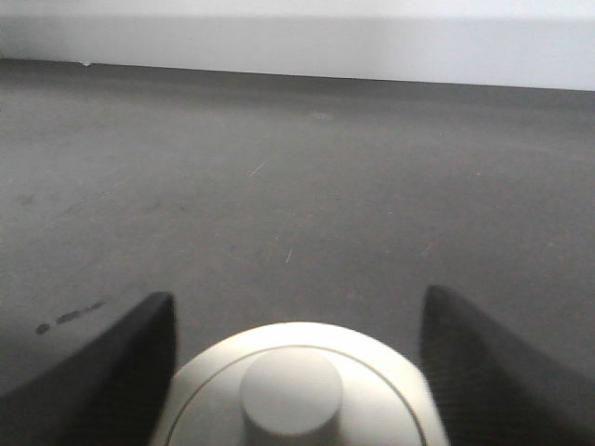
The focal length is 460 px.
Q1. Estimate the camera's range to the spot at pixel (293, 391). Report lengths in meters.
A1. Maybe 0.095m.

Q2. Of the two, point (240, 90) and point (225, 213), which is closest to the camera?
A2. That would be point (225, 213).

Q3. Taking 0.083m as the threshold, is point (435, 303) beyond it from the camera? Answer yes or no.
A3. Yes.

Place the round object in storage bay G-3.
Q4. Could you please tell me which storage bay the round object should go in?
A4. Storage bay G-3

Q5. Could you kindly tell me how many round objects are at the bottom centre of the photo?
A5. There is one round object at the bottom centre.

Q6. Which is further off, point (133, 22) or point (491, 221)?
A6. Point (133, 22) is deeper.

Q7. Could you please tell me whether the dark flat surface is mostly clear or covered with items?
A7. Mostly clear

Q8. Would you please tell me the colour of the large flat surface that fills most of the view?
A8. The large flat surface is dark grey.

